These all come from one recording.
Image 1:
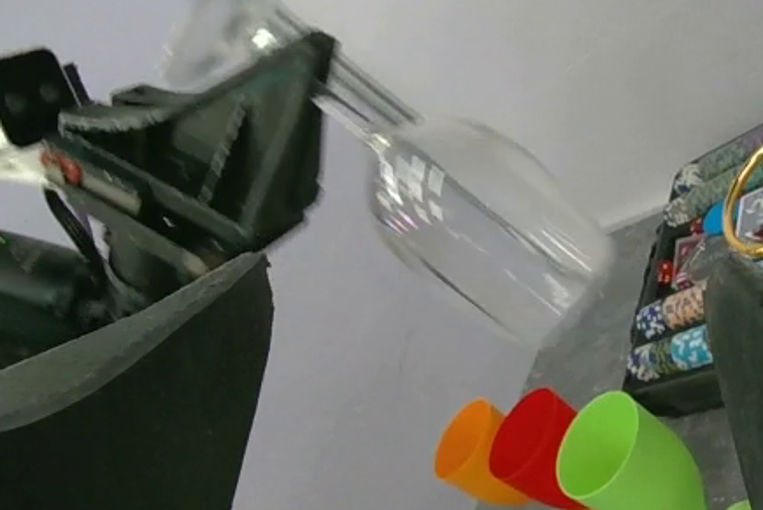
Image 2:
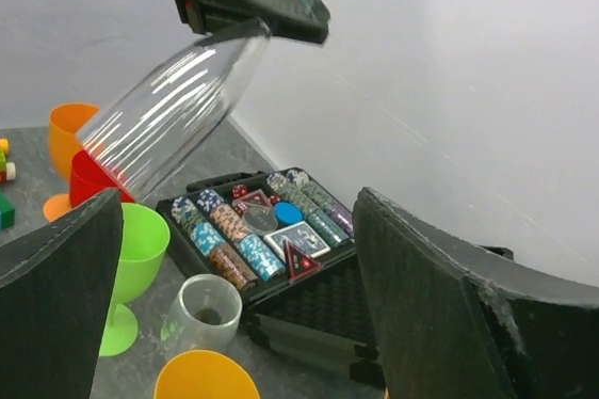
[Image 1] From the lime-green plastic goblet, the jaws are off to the left as seen in the photo.
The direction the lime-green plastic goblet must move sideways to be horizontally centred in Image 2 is right.
